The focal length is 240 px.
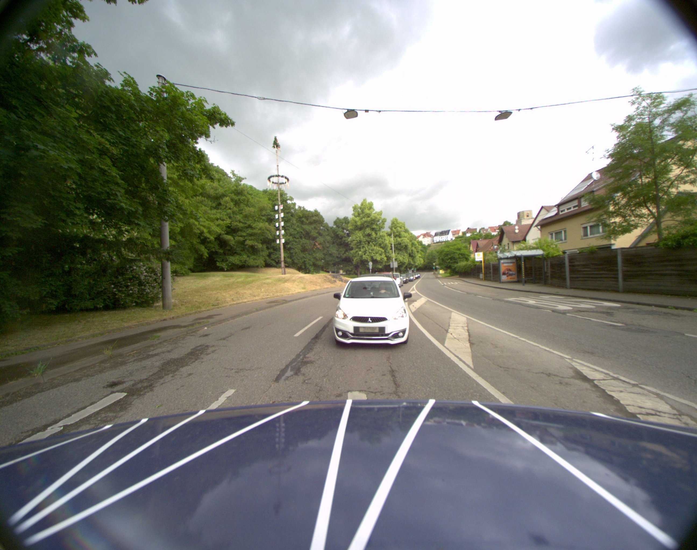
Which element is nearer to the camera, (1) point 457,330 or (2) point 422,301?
(1) point 457,330

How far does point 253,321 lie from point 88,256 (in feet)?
15.9

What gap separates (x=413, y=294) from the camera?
17.7 metres

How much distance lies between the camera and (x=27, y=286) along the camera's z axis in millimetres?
5876

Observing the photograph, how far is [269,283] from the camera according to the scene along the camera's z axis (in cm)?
2337

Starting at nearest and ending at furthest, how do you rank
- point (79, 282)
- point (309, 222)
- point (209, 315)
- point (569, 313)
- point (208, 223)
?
1. point (79, 282)
2. point (569, 313)
3. point (209, 315)
4. point (208, 223)
5. point (309, 222)

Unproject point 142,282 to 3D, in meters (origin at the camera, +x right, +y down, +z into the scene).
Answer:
(-8.95, 0.20, 10.56)

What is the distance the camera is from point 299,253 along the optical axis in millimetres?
48989

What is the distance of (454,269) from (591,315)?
43.3 m

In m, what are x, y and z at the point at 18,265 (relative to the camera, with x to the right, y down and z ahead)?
(-7.85, -0.29, 5.79)

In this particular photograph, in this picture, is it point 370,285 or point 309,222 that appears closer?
point 370,285

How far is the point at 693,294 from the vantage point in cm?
882

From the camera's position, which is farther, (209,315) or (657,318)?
(209,315)

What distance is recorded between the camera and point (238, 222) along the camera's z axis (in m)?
35.8

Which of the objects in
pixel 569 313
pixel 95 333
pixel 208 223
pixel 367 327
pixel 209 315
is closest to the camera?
pixel 367 327

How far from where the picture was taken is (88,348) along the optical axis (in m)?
5.98

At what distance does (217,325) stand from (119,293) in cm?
504

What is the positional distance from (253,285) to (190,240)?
10.4 meters

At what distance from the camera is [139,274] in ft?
35.1

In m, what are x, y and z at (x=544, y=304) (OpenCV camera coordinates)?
(8.72, 1.20, 10.96)

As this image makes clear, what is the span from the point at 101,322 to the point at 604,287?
70.4ft

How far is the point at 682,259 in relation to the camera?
9.10 m

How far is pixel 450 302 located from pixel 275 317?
899cm
